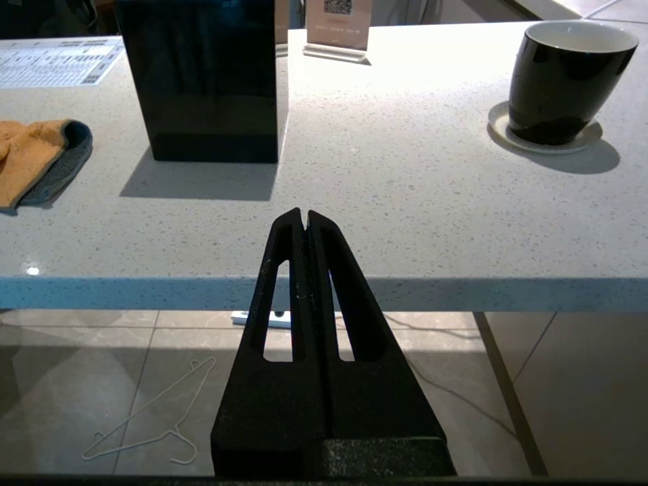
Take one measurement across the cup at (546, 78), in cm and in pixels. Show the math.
Physical span ≈ 9.0 cm
Edge pixels: (514, 65), (604, 103)
Span in pixels = √((604 − 514)² + (103 − 65)²) = 98 px
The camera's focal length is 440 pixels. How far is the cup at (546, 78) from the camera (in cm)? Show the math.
Depth = focal length × physical span ÷ span in pixels = 440 × 9.0 ÷ 98 = 40.4 cm
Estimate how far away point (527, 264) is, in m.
0.341
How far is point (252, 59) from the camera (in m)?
0.390
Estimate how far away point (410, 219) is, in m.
0.385
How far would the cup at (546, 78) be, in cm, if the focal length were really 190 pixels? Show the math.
Depth = focal length × physical span ÷ span in pixels = 190 × 9.0 ÷ 98 = 17.4 cm
